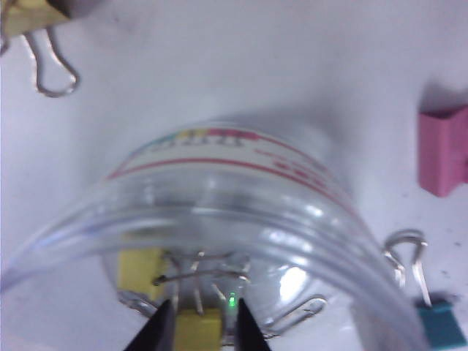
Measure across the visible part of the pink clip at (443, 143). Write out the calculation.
Physical size: about 2.7 cm
Edge pixels: (443, 109), (443, 197)
Size in the image = 197 - 109 = 88 px
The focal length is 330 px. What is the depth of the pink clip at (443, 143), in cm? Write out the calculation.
Depth = focal length * physical size / size in the image = 330 * 2.7 / 88 = 10.1 cm
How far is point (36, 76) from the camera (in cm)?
10.6
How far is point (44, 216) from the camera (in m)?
0.126
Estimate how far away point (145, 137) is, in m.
0.112
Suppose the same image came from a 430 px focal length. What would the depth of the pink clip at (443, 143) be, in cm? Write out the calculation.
Depth = focal length * physical size / size in the image = 430 * 2.7 / 88 = 13.2 cm
